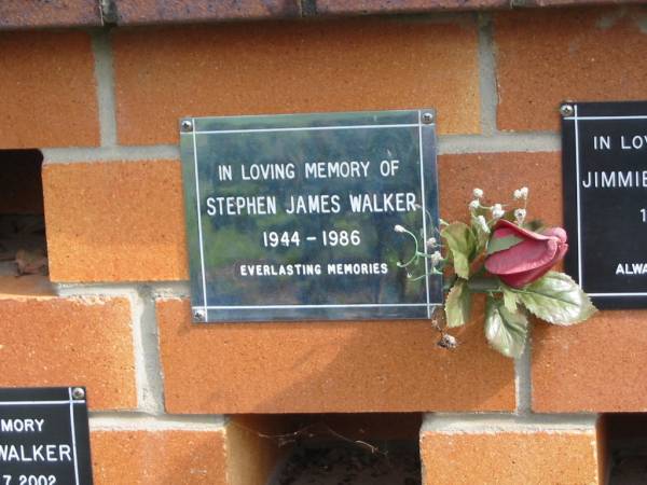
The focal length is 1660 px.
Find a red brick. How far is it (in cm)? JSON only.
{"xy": [294, 71], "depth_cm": 105.2}
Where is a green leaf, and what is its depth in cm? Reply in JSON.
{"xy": [556, 300], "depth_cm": 102.7}
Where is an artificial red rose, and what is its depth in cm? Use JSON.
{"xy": [525, 253], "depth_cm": 100.7}
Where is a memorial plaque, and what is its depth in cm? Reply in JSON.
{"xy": [310, 216], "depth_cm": 106.2}
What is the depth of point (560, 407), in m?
1.064
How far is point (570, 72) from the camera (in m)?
1.029
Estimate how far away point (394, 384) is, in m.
1.075
